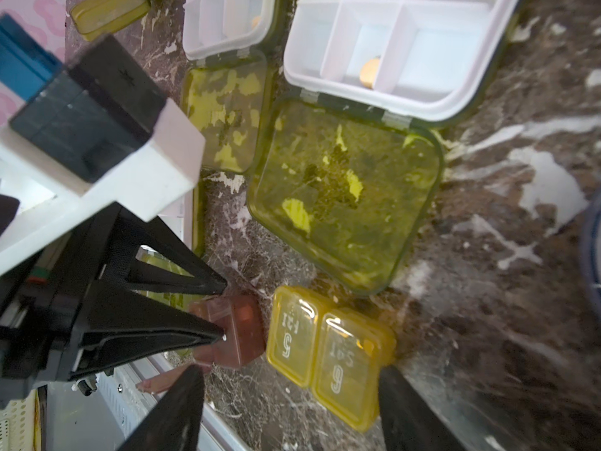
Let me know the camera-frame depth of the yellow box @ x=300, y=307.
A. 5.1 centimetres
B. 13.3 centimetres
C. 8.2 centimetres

B. 13.3 centimetres

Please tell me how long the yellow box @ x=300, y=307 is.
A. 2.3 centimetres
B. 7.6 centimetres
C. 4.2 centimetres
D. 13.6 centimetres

C. 4.2 centimetres

